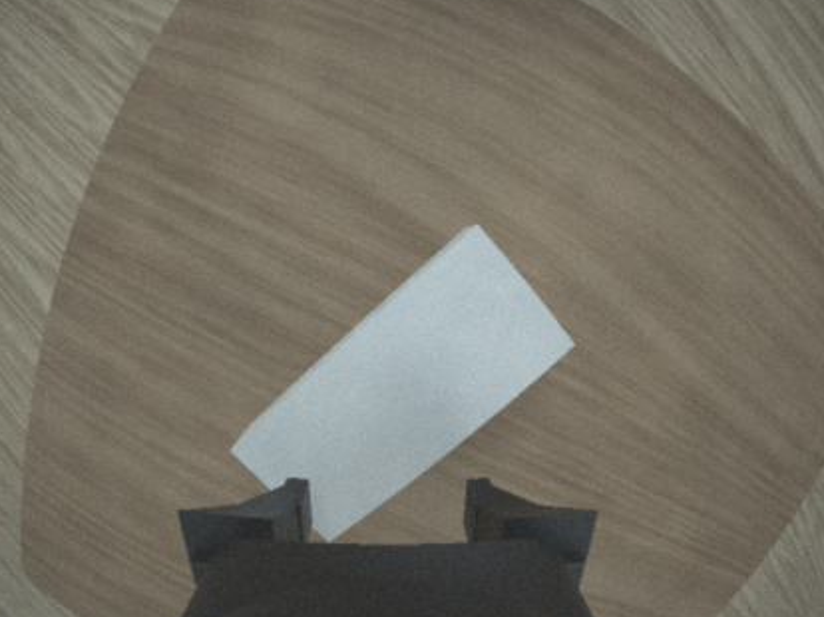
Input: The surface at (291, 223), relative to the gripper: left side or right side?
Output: Left, that's it.
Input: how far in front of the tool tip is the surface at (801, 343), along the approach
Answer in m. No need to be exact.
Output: About 0.03 m, forward only.
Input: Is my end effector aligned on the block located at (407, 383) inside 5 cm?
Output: Yes
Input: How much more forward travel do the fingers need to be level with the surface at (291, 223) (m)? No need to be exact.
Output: 0.03 m forward.
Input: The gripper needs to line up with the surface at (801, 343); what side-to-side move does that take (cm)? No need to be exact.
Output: Roughly 21 cm to the right.
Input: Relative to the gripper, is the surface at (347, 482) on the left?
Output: Yes
